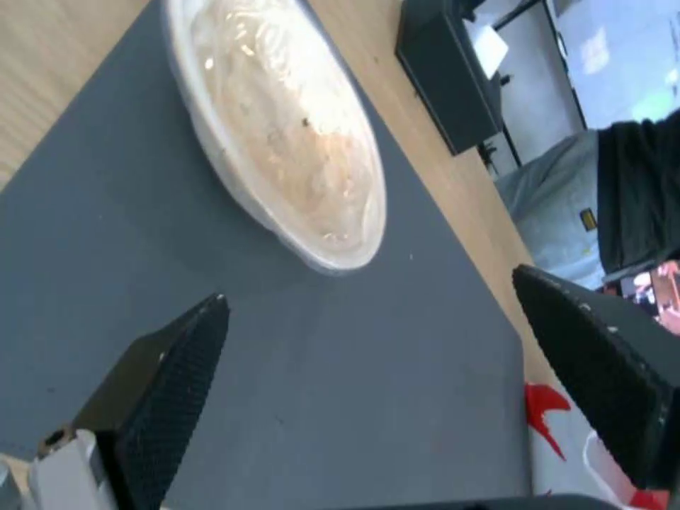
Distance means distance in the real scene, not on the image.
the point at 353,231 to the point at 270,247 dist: 2.9 in
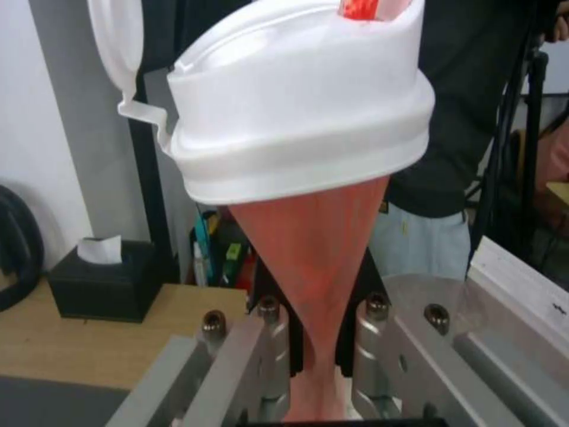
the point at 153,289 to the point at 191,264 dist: 16.4 in
